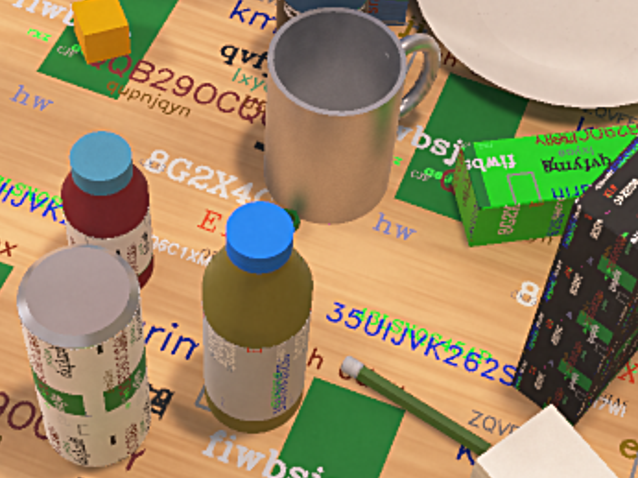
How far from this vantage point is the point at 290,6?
83.0 cm

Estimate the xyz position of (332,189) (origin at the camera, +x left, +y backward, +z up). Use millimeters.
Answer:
(-8, -825, 27)

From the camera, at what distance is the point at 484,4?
37.24 inches

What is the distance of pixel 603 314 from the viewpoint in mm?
696

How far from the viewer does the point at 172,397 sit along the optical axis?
0.794 meters

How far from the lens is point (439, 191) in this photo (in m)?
0.872

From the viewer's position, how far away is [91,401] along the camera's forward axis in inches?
27.76

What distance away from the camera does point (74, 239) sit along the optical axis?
2.570 ft

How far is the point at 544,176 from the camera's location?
0.831 meters

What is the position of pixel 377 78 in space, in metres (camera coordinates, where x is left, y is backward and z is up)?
(-0.032, -0.837, 0.090)

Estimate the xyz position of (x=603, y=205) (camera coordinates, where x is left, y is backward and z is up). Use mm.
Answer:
(-126, -654, 15)

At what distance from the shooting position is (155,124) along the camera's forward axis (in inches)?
34.92
